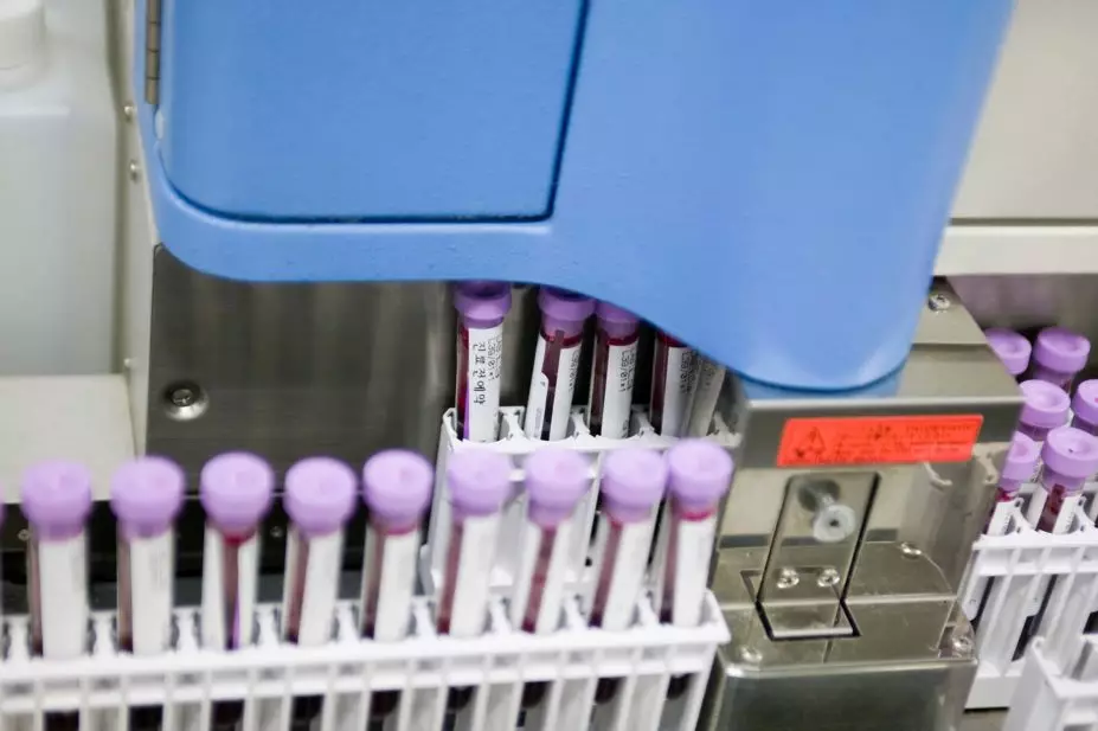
The longest measurement of the orange warning label near 878,440 is around 0.051m.
The estimated width of the purple tube cap near 397,486 is 0.017m.
The distance from the camera to the purple tube cap near 397,486 is 0.533m.
